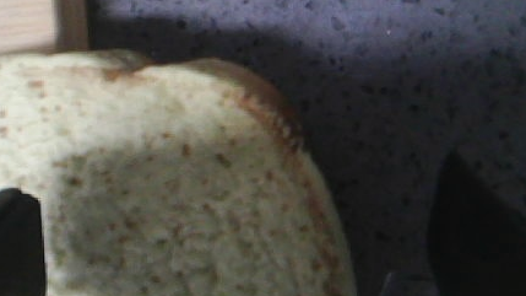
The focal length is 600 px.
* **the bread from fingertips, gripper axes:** Left by 8 millimeters, down by 13 millimeters and forward by 7 millimeters
